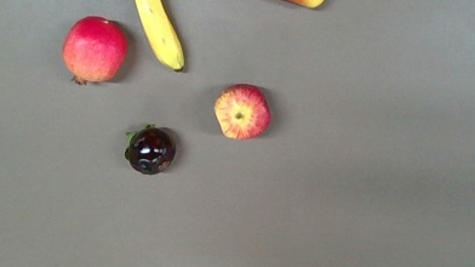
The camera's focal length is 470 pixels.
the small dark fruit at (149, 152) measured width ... 5.9 cm
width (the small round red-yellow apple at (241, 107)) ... 6.2 cm
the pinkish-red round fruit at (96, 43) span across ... 7.1 cm
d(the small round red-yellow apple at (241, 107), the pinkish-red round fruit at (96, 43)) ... 18.9 cm
